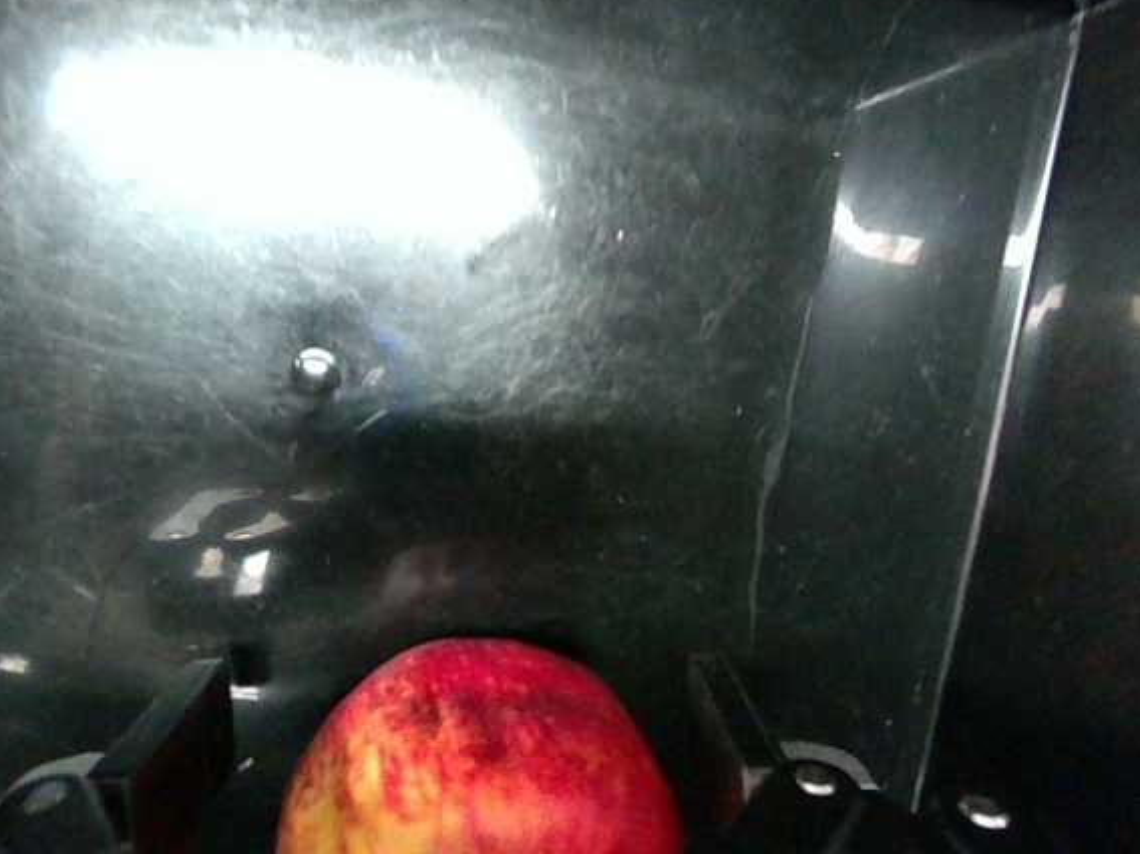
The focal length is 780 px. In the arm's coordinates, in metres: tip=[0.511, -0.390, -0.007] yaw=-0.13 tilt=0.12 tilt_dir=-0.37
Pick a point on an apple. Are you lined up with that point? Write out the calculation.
Apple: at (473, 744)
Where the gripper would land: (464, 674)
Gap right in the image ~ 0.000 m
Gap up in the image ~ 0.010 m (measured in the arm's xy plane; from this camera angle, the point appears below the landing spot)
Image right, in the arm's axes = (cos(yaw), sin(yaw)) = (cos(-0.13), sin(-0.13)) = (0.992, -0.130)
Image up, in the arm's axes = (-sin(yaw), cos(yaw)) = (0.130, 0.992)
Move = gap right * image right + gap up * image up = 0.000 * (0.992, -0.130) + 0.010 * (0.130, 0.992) = (0.001, 0.010) m
Target = tip + move = (0.511, -0.390) + (0.001, 0.010) = (0.512, -0.380) m
Length of the move = sqrt(0.001**2 + 0.010**2) = 0.010 m
Lined up (within 0.02 m)? 0.010 < 0.02, so yes
